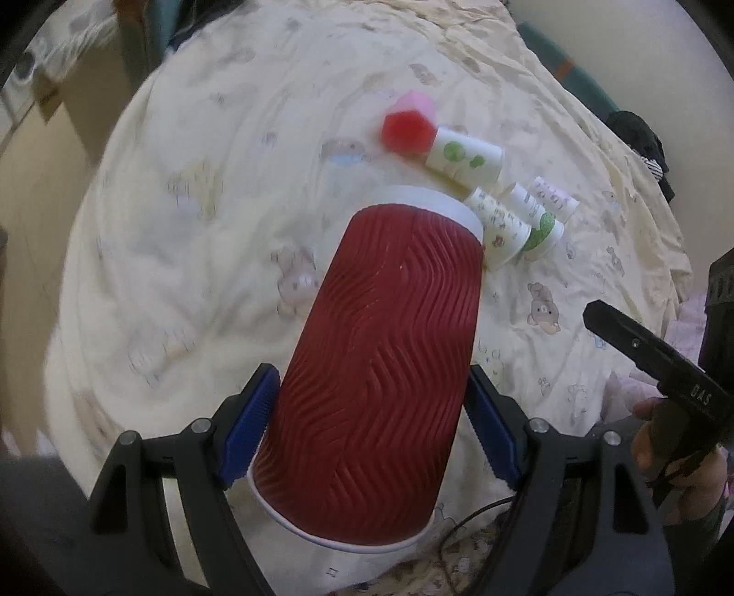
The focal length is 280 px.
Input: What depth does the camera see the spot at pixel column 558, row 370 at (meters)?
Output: about 0.270 meters
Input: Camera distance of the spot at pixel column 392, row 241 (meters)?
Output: about 0.108 meters
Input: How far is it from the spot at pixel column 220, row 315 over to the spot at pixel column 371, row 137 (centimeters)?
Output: about 25.7 centimeters
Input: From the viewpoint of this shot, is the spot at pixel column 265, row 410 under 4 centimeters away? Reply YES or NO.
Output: NO
